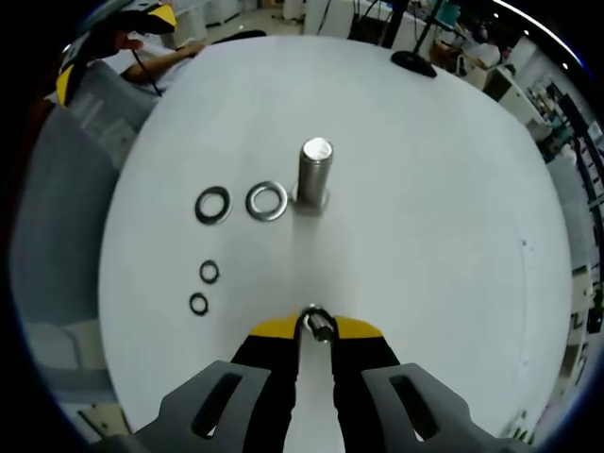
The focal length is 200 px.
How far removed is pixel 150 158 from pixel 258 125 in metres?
0.137

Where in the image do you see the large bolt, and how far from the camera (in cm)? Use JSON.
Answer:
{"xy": [313, 174], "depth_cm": 11.3}

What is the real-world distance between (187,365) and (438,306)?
0.738 feet

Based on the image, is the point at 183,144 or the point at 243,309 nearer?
the point at 243,309

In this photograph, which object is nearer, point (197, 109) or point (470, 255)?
point (470, 255)

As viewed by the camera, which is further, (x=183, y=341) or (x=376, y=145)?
(x=376, y=145)

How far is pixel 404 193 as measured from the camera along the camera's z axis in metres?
0.174

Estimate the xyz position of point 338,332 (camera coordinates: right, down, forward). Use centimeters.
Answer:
(1.4, 4.9, 8.6)

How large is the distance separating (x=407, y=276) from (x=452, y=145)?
0.204m

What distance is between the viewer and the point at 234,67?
9.10 inches

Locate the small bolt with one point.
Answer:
(321, 324)

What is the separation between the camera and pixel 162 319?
12.5 cm

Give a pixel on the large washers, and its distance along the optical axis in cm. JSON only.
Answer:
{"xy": [266, 200], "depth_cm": 16.2}

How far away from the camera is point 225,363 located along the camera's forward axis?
5.7 centimetres

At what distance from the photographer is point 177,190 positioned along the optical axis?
0.526ft

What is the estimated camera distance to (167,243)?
0.145 metres

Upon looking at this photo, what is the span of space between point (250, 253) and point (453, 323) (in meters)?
0.197

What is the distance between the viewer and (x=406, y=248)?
0.158m

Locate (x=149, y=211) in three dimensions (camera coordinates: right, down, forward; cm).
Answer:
(-15.8, -1.8, 15.2)

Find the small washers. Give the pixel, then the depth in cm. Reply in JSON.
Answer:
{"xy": [209, 272], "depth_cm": 14.1}

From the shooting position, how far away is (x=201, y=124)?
0.613ft
